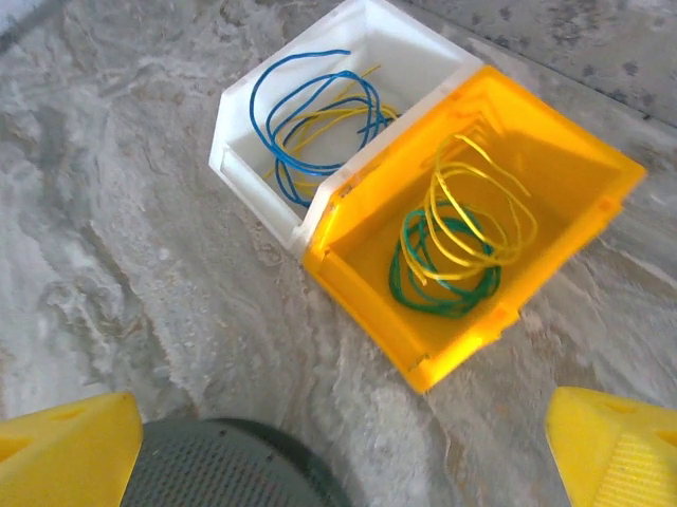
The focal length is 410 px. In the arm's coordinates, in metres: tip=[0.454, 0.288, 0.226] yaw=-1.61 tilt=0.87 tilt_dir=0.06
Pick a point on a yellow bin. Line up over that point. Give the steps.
Yellow bin: pixel (577, 179)
Spot straight below the gripper: (381, 428)
Error right in the picture ~ 0.136 m
Error up in the picture ~ 0.144 m
Picture right, in the arm's axes = (cos(yaw), sin(yaw)) = (cos(-1.61), sin(-1.61)) = (-0.039, -0.999)
Picture up, in the arm's axes = (-sin(yaw), cos(yaw)) = (0.999, -0.039)
Move = error right * picture right + error up * picture up = 0.136 * (-0.039, -0.999) + 0.144 * (0.999, -0.039) = (0.139, -0.141) m
Target = tip + move = (0.454, 0.288) + (0.139, -0.141) = (0.593, 0.147) m
Distance to move = sqrt(0.139**2 + (-0.141)**2) = 0.198 m
Lined up before the move (within 0.02 m)? 0.198 >= 0.02, so no
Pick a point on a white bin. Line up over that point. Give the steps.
White bin: pixel (424, 68)
Spot straight below the gripper: (381, 428)
Error right in the picture ~ 0.049 m
Error up in the picture ~ 0.246 m
Picture right, in the arm's axes = (cos(yaw), sin(yaw)) = (cos(-1.61), sin(-1.61)) = (-0.039, -0.999)
Picture up, in the arm's axes = (-sin(yaw), cos(yaw)) = (0.999, -0.039)
Move = error right * picture right + error up * picture up = 0.049 * (-0.039, -0.999) + 0.246 * (0.999, -0.039) = (0.244, -0.059) m
Target = tip + move = (0.454, 0.288) + (0.244, -0.059) = (0.698, 0.229) m
Distance to move = sqrt(0.244**2 + (-0.059)**2) = 0.251 m
Lined up before the move (within 0.02 m)? 0.251 >= 0.02, so no
